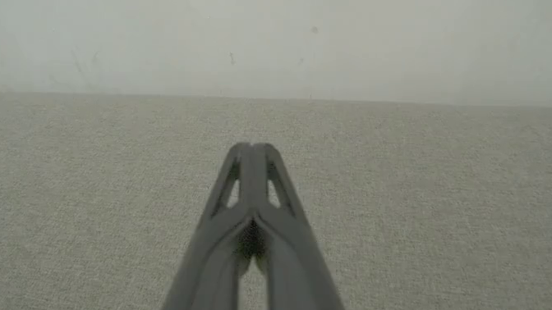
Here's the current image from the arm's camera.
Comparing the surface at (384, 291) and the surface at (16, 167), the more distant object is the surface at (16, 167).
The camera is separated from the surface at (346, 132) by 40.4 centimetres.
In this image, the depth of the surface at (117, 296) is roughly 25.0 centimetres.
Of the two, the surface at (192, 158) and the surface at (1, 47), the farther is the surface at (1, 47).
